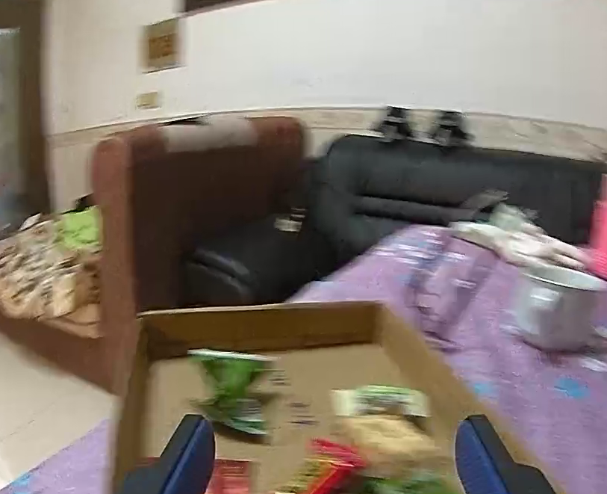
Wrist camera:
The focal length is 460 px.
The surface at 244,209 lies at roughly 1.69 m from the camera.
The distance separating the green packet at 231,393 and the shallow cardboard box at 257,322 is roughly 0.10 m.
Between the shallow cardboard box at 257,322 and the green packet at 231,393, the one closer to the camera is the green packet.
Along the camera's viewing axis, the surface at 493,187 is 1.49 m out.
